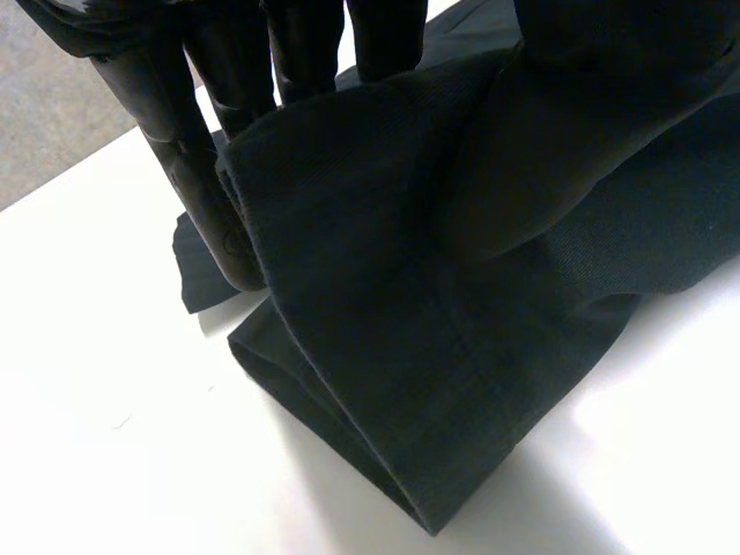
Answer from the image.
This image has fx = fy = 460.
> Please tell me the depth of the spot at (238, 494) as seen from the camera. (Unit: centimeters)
Depth: 18 cm.
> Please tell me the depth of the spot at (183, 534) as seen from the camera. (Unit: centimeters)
Depth: 18 cm.
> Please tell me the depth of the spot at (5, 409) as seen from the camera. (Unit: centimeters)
Depth: 28 cm.
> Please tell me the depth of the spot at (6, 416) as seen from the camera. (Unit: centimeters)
Depth: 27 cm.
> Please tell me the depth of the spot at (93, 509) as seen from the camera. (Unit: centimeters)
Depth: 20 cm.
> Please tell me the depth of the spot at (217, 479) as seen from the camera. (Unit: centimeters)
Depth: 19 cm.
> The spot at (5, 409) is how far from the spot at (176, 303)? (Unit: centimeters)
About 12 cm.
